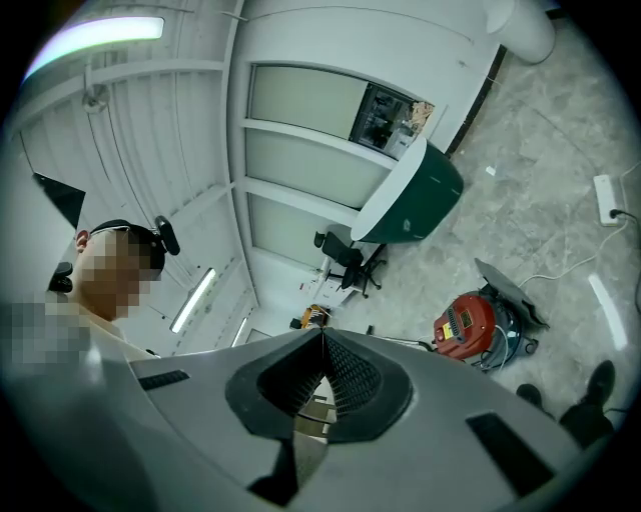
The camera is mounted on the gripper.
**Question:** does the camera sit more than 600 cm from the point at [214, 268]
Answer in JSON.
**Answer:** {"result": false}

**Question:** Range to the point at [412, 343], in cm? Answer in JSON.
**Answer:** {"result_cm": 102.3}

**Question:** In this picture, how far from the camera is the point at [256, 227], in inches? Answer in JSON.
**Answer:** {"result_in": 120.4}

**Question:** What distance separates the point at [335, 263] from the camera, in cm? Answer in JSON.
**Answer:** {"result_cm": 286.1}

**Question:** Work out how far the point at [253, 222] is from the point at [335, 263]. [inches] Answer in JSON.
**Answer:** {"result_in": 73.5}

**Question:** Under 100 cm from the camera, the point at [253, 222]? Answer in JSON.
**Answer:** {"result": false}

